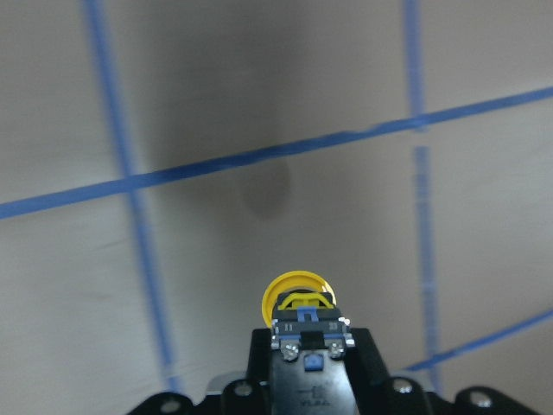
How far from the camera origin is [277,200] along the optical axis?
292 mm

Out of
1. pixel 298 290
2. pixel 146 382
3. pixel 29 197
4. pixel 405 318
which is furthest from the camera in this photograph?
pixel 405 318

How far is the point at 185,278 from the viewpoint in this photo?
293 millimetres

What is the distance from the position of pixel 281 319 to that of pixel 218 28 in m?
0.20

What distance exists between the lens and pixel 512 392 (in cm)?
36.1

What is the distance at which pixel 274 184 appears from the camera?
29.0cm

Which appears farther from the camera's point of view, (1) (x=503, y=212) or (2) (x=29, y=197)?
(1) (x=503, y=212)

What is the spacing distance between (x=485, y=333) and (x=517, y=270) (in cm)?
6.0

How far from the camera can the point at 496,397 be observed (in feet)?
0.35

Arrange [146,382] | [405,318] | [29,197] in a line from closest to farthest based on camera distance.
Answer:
[29,197] → [146,382] → [405,318]

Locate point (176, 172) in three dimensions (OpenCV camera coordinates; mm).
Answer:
(-74, -23, 279)

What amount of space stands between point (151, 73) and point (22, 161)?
4.03 inches

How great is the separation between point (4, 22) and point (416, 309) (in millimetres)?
352

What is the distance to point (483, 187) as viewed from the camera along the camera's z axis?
1.034 feet

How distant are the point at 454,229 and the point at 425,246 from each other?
0.03 meters

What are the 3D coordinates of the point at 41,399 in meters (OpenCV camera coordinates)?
(-0.179, 0.142, 0.297)

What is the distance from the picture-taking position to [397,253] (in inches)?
12.41

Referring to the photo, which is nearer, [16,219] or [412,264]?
[16,219]

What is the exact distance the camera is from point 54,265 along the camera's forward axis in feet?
0.91

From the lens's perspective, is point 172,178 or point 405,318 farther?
point 405,318

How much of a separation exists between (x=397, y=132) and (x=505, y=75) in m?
0.09

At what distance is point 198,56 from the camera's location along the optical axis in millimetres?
265

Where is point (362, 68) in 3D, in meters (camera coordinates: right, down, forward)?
(0.055, -0.096, 0.283)
